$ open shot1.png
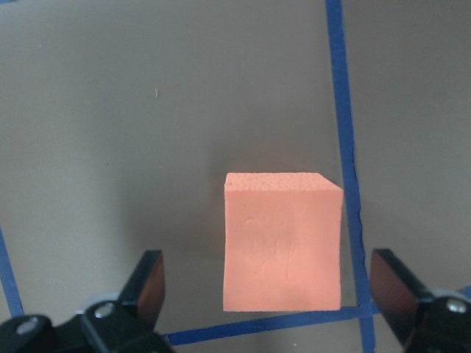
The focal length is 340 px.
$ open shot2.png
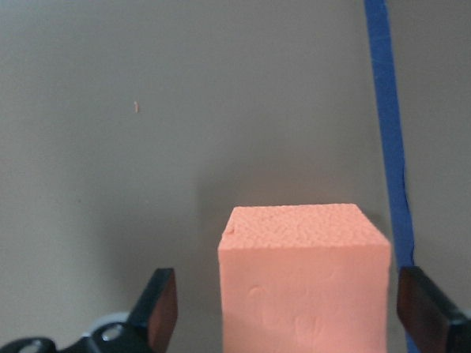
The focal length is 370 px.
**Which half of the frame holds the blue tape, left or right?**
right

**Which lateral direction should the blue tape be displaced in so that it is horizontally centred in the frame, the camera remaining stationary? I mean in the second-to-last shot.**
right

